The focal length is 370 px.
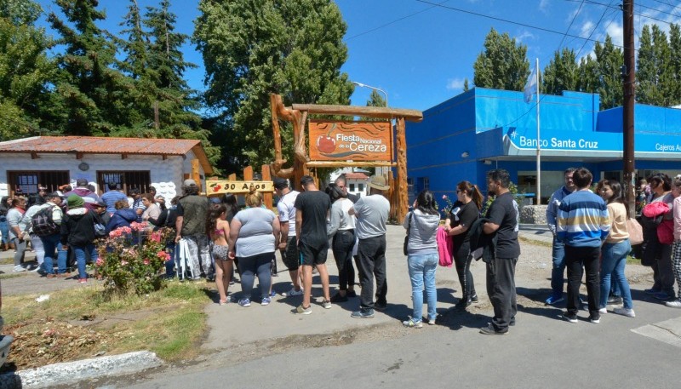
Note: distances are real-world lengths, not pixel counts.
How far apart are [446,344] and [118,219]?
6.25 metres

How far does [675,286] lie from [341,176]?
574cm

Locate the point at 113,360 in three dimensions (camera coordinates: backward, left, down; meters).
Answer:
(-3.66, 2.22, 1.63)

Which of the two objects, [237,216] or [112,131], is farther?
[112,131]

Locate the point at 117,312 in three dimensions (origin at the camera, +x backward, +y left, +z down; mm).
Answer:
(-5160, 3085, 1634)

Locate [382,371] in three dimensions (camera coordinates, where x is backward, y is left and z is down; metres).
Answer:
(-3.45, -0.39, 1.64)

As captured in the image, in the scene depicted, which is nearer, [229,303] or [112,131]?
[229,303]

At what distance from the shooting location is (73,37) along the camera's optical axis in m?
23.6

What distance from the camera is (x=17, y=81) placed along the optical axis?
1967cm

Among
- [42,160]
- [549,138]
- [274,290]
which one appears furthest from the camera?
[549,138]

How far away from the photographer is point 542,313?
16.0 ft

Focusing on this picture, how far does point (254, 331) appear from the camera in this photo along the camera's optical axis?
14.7ft

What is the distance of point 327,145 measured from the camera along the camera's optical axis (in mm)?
9023

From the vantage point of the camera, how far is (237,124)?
22672 millimetres

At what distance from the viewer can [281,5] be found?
23062 millimetres

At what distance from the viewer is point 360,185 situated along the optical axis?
4906 cm

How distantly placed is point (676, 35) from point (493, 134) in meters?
27.1

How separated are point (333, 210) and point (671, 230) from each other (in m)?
4.58

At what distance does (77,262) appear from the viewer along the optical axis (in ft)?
23.1

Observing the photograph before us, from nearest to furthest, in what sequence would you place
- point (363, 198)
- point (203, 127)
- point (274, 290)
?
point (363, 198) → point (274, 290) → point (203, 127)

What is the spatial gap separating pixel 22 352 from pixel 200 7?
2569cm

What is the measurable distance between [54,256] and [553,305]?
9.43 meters

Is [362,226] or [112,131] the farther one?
[112,131]
